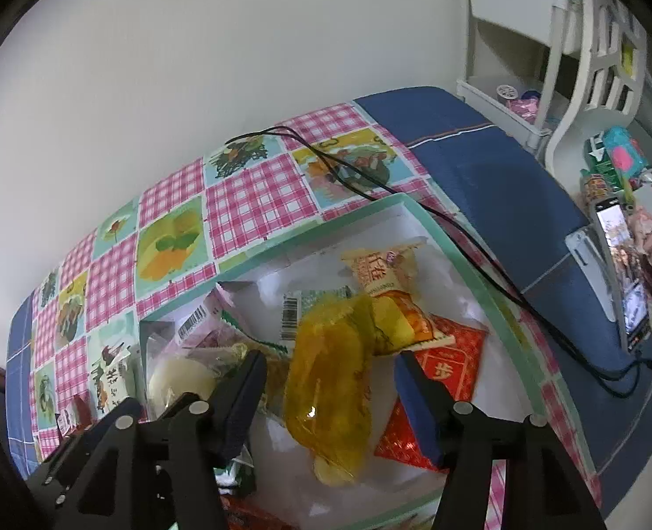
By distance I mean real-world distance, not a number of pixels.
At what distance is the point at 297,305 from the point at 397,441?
4.96 inches

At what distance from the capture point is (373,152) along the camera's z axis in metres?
0.306

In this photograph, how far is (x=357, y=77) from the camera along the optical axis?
0.372m

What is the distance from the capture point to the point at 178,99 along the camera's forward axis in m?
0.298

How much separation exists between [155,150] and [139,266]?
0.627 feet

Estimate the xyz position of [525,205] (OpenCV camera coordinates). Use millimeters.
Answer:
(226, -72, 243)

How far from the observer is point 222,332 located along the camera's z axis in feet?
0.608

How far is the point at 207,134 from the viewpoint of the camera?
360 millimetres

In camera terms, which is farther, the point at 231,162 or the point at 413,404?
the point at 231,162

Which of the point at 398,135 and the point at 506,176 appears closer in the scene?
the point at 506,176

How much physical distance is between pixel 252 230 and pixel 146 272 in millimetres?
150

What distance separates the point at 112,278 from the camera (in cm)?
29.2

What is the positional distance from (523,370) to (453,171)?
228mm

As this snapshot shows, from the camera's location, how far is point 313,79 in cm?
35.4

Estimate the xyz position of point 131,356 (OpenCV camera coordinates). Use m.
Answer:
(-0.213, 0.096, 0.228)

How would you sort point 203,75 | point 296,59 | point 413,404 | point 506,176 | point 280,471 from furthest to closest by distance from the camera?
point 296,59 → point 203,75 → point 506,176 → point 280,471 → point 413,404

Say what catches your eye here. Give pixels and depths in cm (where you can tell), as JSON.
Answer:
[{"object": "black cable", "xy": [367, 179]}, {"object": "green-rimmed white box", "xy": [476, 277], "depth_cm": 18.4}, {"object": "yellow-orange snack bag", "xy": [332, 382], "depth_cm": 13.6}, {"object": "phone", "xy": [622, 273]}]

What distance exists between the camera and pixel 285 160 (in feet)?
1.068
